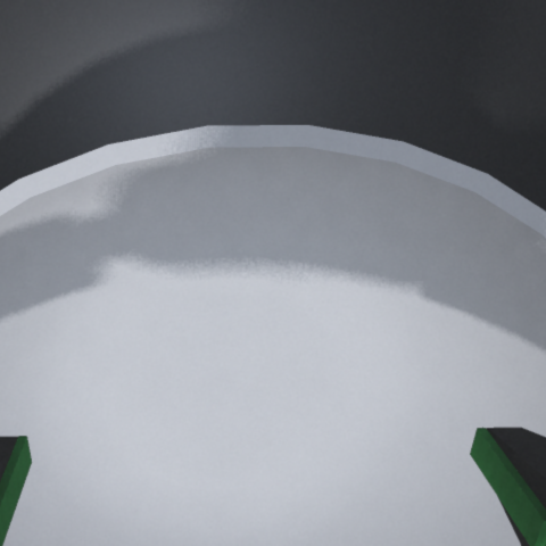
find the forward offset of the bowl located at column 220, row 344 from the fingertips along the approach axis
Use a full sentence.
Moving straight along its axis, the tool tip reaches the level of the bowl after 49 millimeters.
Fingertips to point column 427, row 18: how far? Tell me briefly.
Point column 427, row 18 lies roughly 92 millimeters from the fingertips.
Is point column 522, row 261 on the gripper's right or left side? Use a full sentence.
Horizontally, point column 522, row 261 is offset from the gripper to the right.
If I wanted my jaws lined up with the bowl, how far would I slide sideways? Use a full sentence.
Measured left/right from the fingertips, the bowl sits 2 millimeters left.
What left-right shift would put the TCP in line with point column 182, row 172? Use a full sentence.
To be in line with point column 182, row 172, the fingertips should slide 11 millimeters left.
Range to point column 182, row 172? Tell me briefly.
Point column 182, row 172 sits 89 millimeters from the camera.
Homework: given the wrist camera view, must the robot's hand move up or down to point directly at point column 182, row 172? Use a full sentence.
In this camera frame, the fingers aim at point column 182, row 172 once they move up.
